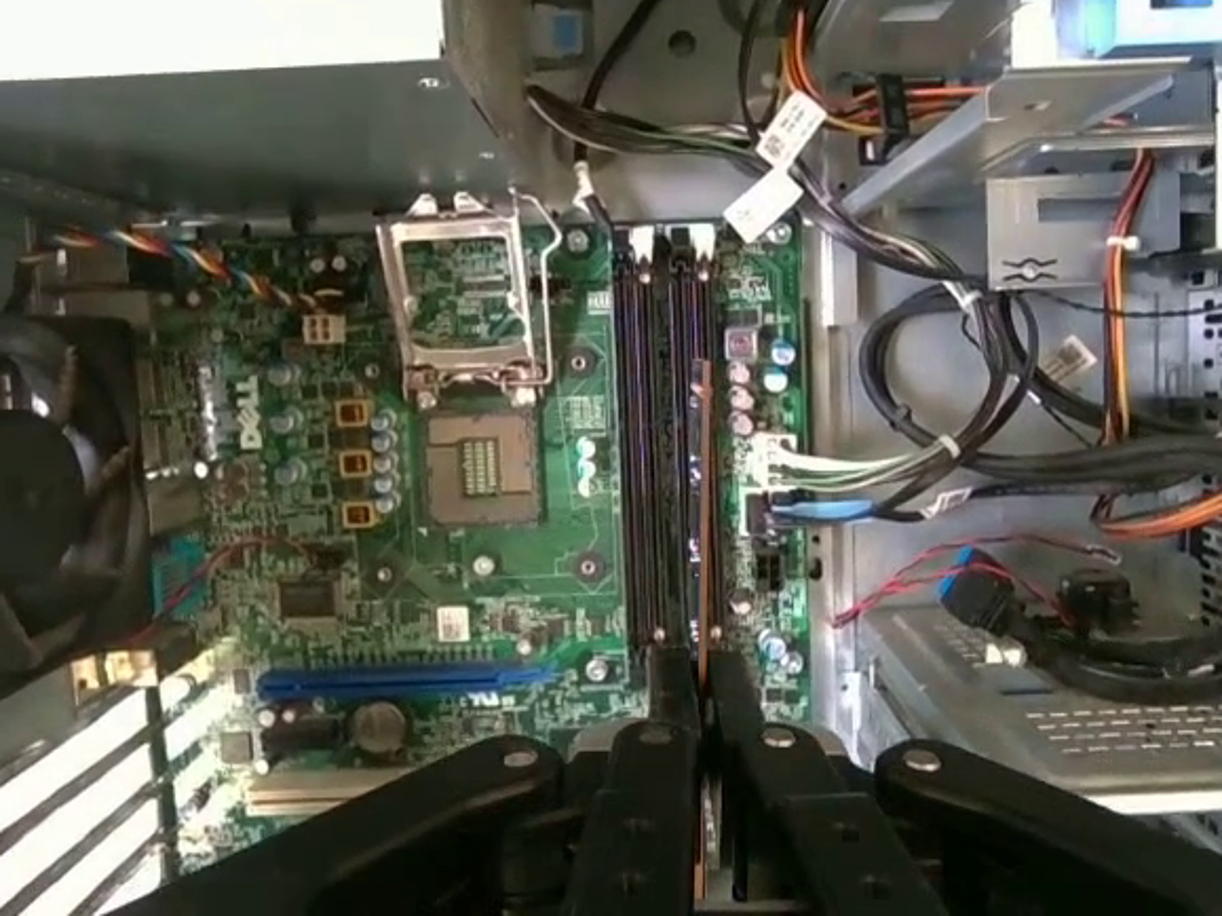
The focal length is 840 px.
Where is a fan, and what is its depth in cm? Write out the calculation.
Position in the image: (55, 494)
Edges: (58, 319), (58, 661)
Span in the image = 661 - 319 = 342 px
Physical span ~ 9.0 cm
Depth = focal length * physical span / span in the image = 840 * 9.0 / 342 = 22.1 cm
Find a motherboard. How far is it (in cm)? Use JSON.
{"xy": [435, 562], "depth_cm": 30.6}
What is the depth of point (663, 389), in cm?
29.6
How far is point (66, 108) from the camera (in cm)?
17.4
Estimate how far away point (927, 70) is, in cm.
28.3
